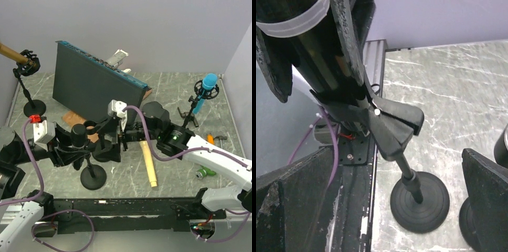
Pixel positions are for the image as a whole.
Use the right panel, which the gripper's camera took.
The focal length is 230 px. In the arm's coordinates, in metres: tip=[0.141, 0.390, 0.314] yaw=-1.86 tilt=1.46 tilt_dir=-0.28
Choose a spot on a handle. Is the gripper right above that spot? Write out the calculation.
Handle: at (319, 47)
Spot straight below the gripper: (395, 153)
Error right in the picture ≈ -0.032 m
Error up in the picture ≈ 0.032 m
Picture right, in the arm's axes = (cos(yaw), sin(yaw)) = (cos(-1.86), sin(-1.86)) = (-0.285, -0.958)
Picture up, in the arm's axes = (-sin(yaw), cos(yaw)) = (0.958, -0.285)
Move = error right × picture right + error up × picture up = -0.032 × (-0.285, -0.958) + 0.032 × (0.958, -0.285) = (0.040, 0.022) m
New position = tip + move = (0.141, 0.390) + (0.040, 0.022) = (0.181, 0.412) m
Distance to move = √(0.040² + 0.022²) = 0.046 m
Lined up (within 0.02 m)? 0.046 ≥ 0.02, so no
